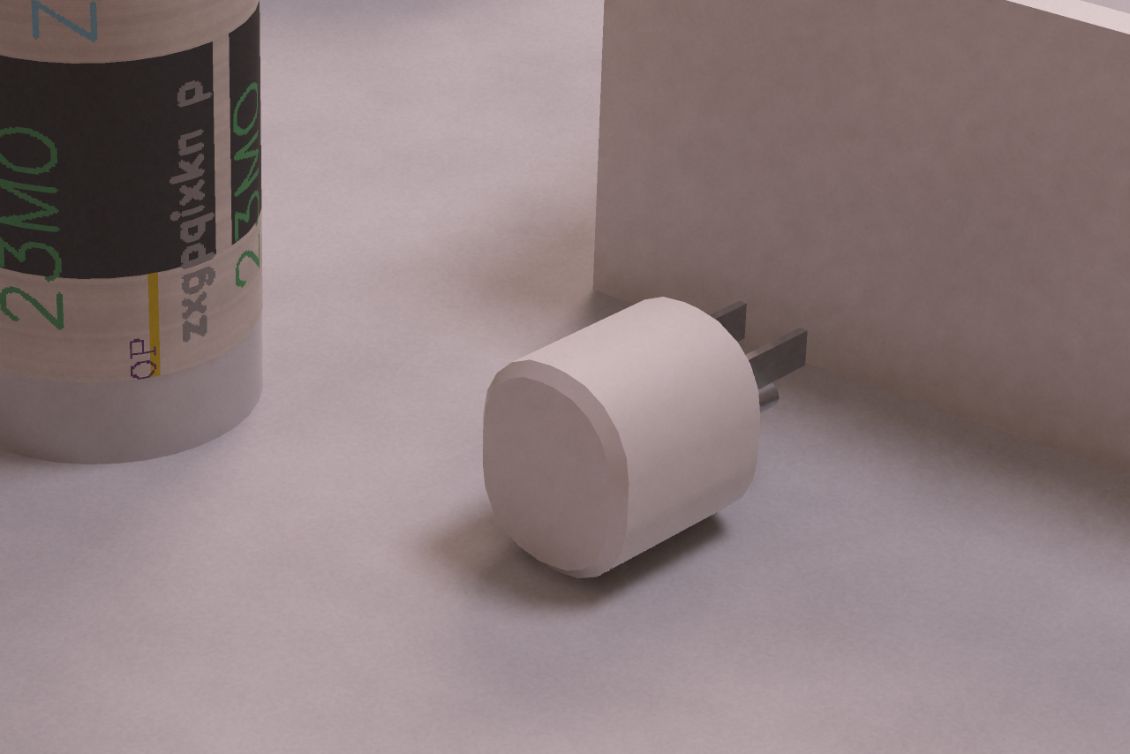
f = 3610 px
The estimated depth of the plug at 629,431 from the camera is 0.535 meters.
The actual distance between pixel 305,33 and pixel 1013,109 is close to 0.206 meters.
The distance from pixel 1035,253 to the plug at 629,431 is 0.085 meters.
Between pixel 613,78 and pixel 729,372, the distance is 0.085 meters.
